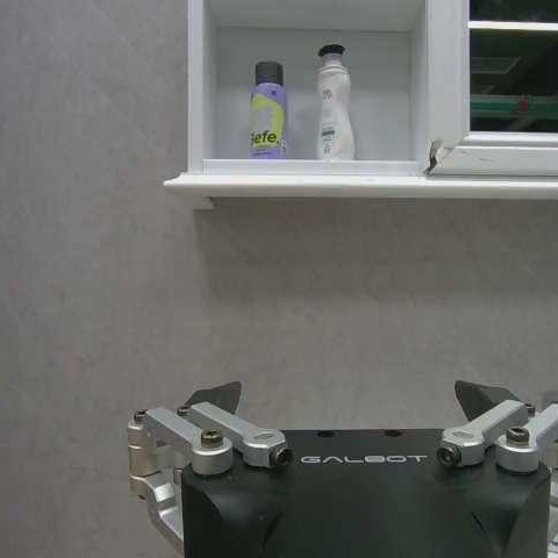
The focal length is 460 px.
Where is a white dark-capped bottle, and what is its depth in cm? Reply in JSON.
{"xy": [335, 102], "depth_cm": 54.8}
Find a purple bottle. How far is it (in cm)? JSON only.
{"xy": [269, 109], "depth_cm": 53.5}
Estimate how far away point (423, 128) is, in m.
0.551
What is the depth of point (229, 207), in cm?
62.3
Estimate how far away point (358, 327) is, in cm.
63.1
